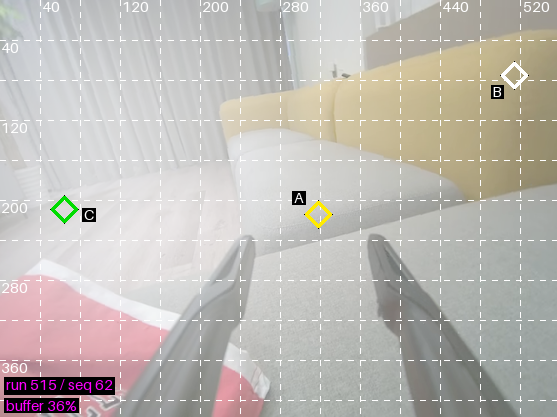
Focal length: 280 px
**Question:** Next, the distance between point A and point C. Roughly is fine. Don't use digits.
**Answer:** two hundred fifty-nine centimetres

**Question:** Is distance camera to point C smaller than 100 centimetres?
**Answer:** nope

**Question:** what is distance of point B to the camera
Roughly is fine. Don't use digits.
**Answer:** fifty-seven centimetres

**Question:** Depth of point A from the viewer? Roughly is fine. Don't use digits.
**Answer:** sixty-four centimetres

